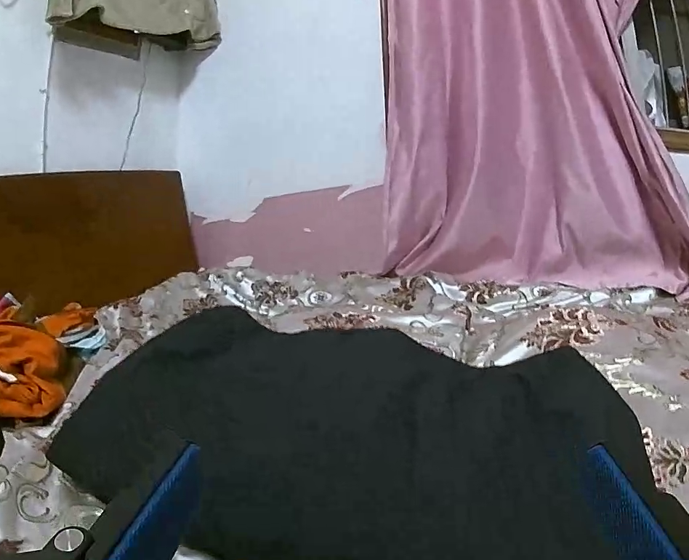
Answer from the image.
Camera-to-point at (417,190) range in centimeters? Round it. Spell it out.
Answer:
One hundred thirty-eight centimetres.
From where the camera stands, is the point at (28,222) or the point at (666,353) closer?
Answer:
The point at (666,353).
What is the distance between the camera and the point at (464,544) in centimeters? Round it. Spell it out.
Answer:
Twenty-five centimetres.
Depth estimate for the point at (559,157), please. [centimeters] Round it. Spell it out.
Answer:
One hundred twenty-two centimetres.
